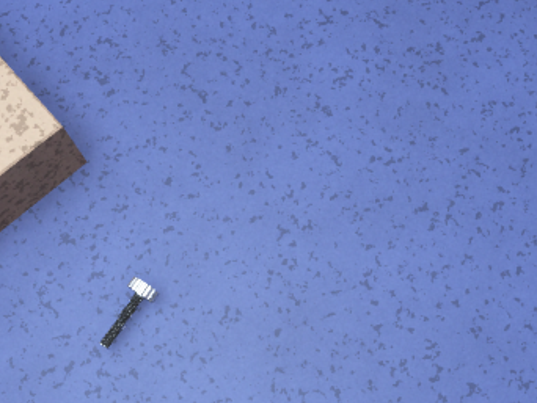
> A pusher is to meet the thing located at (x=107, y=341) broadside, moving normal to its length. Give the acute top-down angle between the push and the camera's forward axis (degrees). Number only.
57
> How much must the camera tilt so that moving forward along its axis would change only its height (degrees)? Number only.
17
